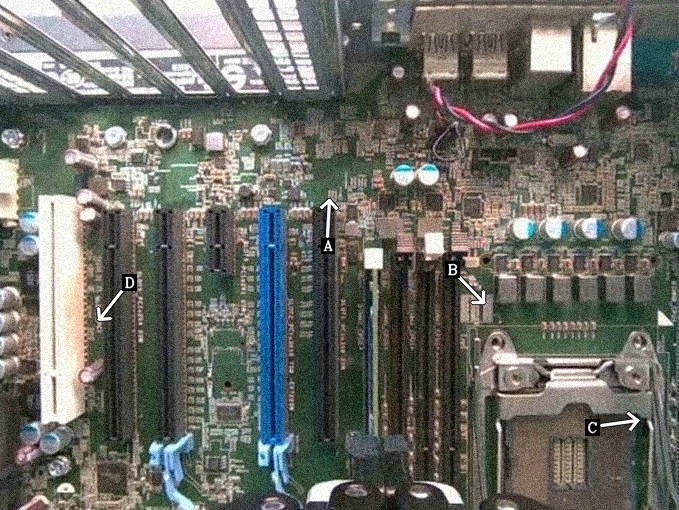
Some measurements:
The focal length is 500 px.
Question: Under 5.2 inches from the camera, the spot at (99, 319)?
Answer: No

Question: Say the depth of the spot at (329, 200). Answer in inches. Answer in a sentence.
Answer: The z-distance from the camera to the spot at (329, 200) is 7.8 inches.

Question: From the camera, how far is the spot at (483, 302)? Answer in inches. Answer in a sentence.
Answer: The spot at (483, 302) is at a depth of 7.7 inches.

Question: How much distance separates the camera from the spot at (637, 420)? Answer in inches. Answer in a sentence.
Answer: The spot at (637, 420) appears at a camera distance of 7.5 inches.

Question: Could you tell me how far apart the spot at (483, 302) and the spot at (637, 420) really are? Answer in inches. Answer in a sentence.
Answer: The distance separating the spot at (483, 302) and the spot at (637, 420) is roughly 3.0 inches.

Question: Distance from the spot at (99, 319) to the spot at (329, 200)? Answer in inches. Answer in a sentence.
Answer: Going straight from the spot at (329, 200) to the spot at (99, 319) covers 4.1 inches.

